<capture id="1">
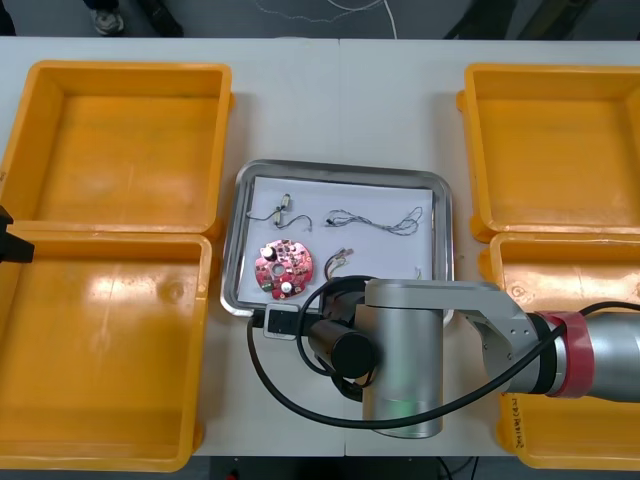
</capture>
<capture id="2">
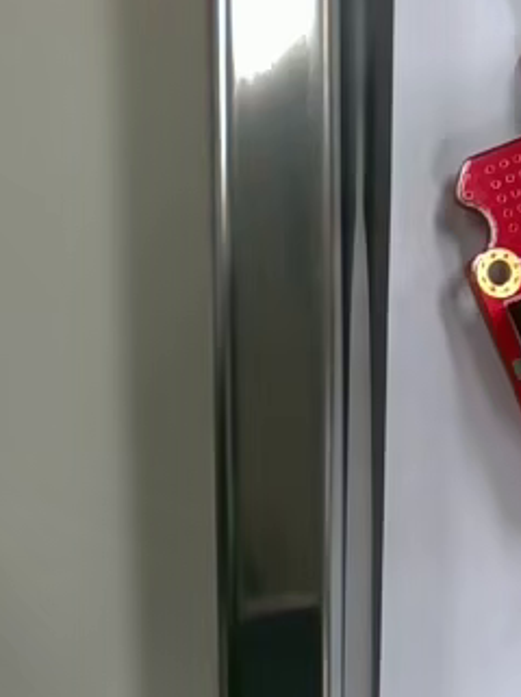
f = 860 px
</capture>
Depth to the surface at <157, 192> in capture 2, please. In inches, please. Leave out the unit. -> 4.4
